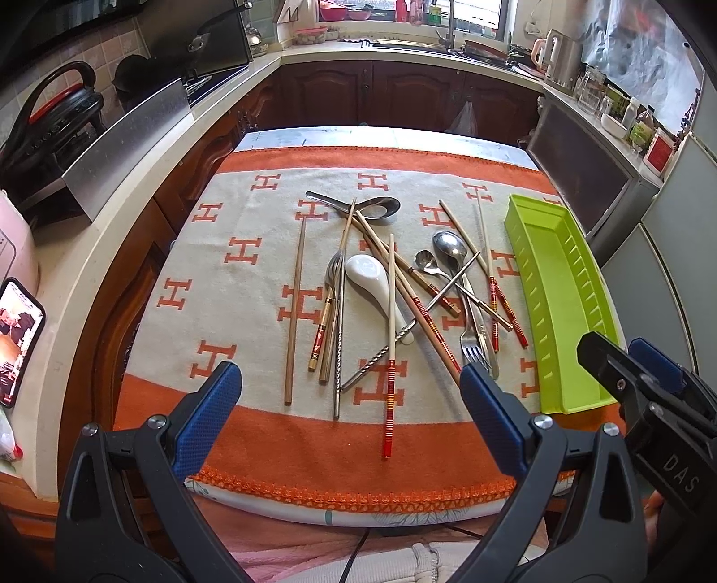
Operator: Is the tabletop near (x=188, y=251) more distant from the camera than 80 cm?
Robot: nope
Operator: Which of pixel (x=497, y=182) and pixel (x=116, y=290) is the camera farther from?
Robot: pixel (x=497, y=182)
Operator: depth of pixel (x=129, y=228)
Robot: 28.9 cm
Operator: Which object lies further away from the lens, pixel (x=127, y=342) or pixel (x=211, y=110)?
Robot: pixel (x=211, y=110)
